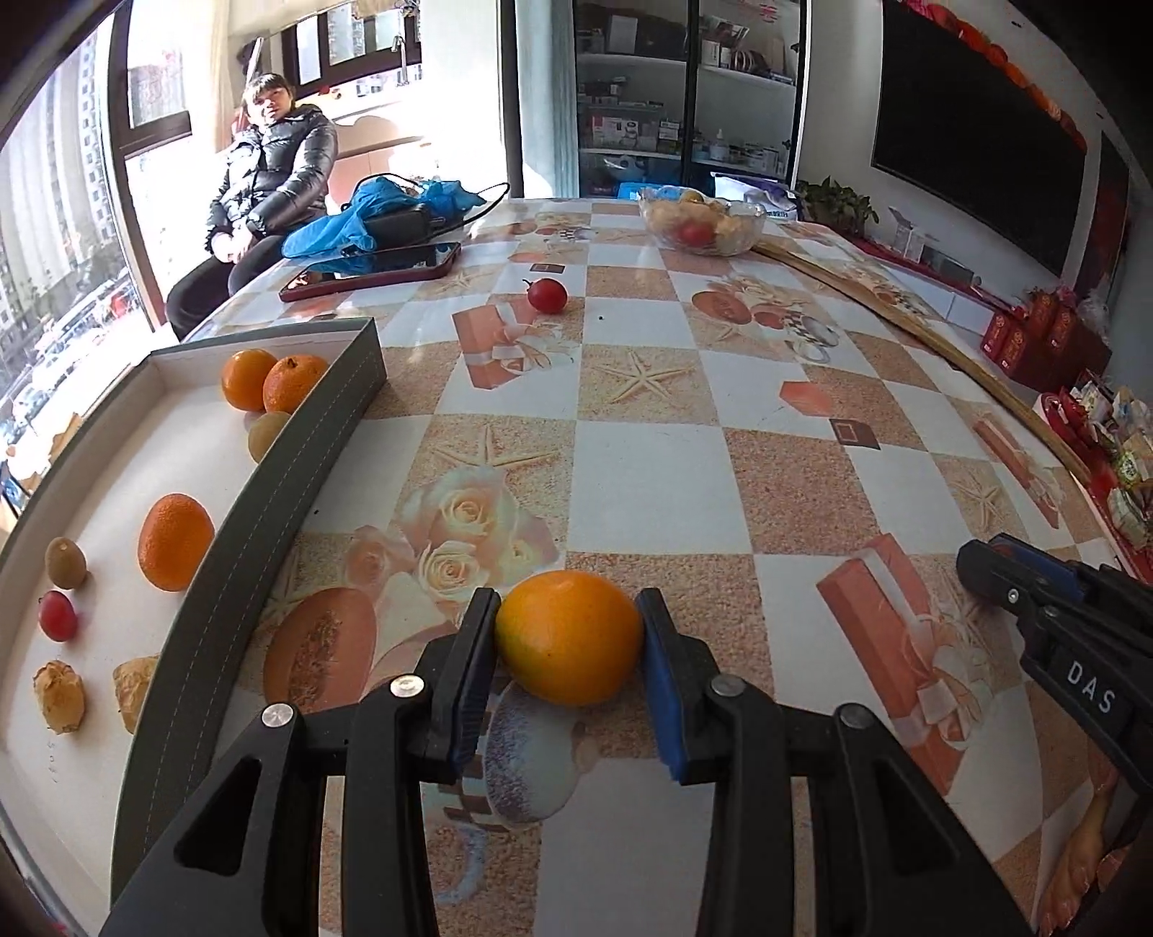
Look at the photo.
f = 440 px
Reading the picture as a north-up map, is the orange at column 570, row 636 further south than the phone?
yes
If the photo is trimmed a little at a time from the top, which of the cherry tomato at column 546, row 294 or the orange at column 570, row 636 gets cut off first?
the cherry tomato
